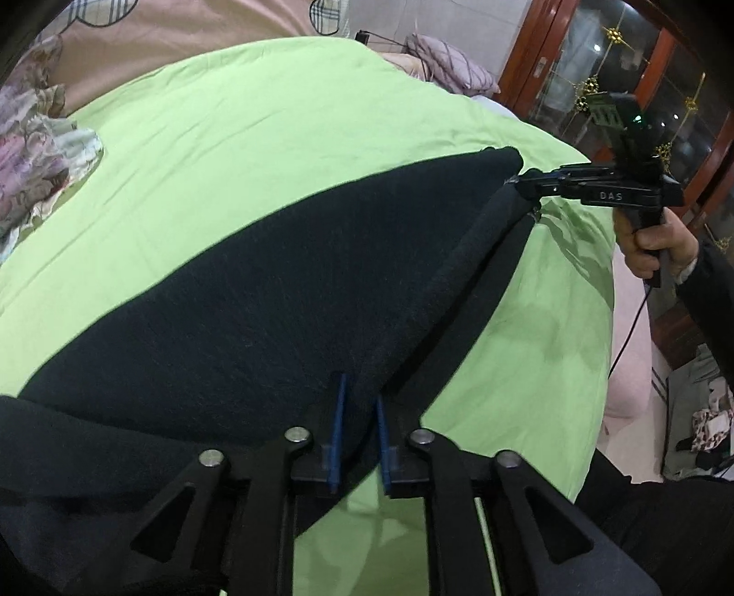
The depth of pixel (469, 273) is 17.2 centimetres.
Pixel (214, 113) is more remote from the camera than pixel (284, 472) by 18.0 centimetres.
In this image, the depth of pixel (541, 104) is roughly 129.4 centimetres.
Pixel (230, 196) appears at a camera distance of 19.0 centimetres.
